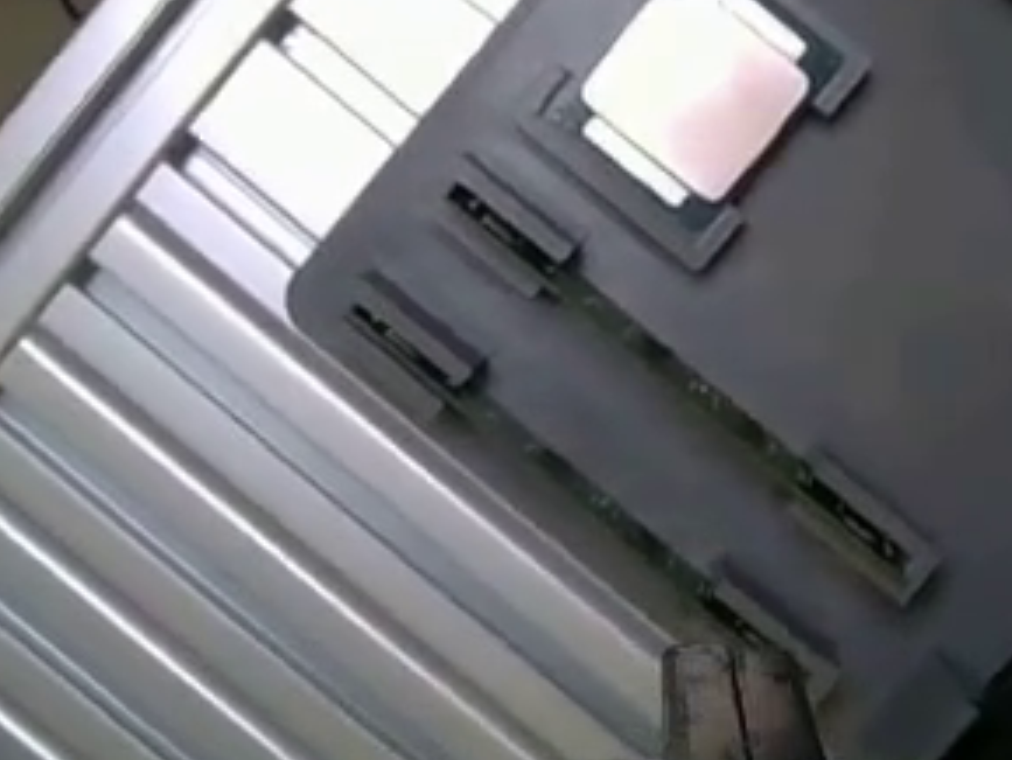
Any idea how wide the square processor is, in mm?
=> 42 mm
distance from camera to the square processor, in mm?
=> 318 mm
